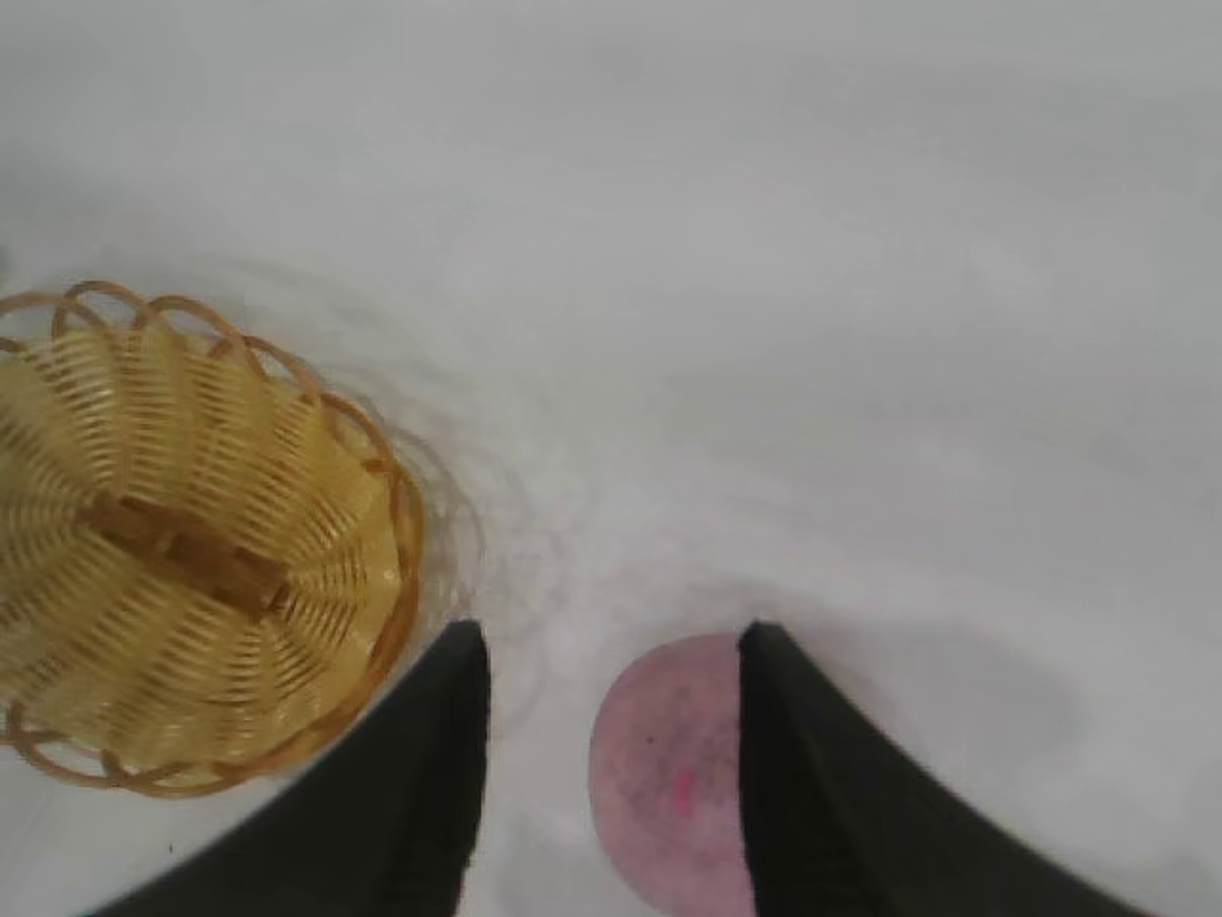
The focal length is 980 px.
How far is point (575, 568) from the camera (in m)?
0.270
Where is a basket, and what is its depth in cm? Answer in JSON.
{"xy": [214, 520], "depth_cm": 29.7}
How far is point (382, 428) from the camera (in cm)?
30.0
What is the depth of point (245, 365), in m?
0.299
